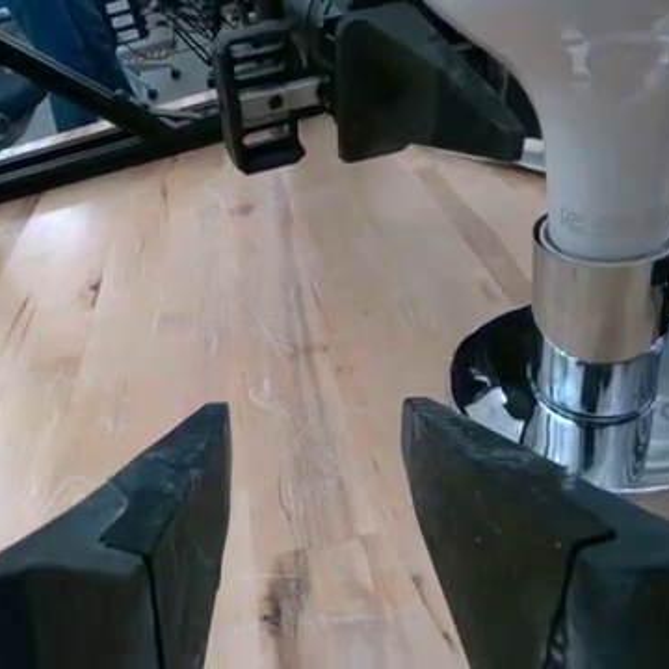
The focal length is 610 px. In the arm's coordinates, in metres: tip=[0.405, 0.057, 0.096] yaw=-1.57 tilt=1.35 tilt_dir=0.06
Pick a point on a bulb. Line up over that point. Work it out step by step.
Bulb: at (621, 64)
Going straight down, the gripper lands: below the picture
Offset right in the picture ≈ 0.074 m
Offset up in the picture ≈ 0.053 m
Picture right, in the arm's axes = (cos(yaw), sin(yaw)) = (cos(-1.57), sin(-1.57)) = (0.001, -1.000)
Picture up, in the arm's axes = (-sin(yaw), cos(yaw)) = (1.000, 0.001)
Move = offset right × picture right + offset up × picture up = 0.074 × (0.001, -1.000) + 0.053 × (1.000, 0.001) = (0.053, -0.074) m
Goal = tip + move = (0.405, 0.057) + (0.053, -0.074) = (0.458, -0.017) m
Distance to move = √(0.053² + (-0.074)²) = 0.091 m
Lined up before moving (within 0.02 m)? 0.091 ≥ 0.02, so no
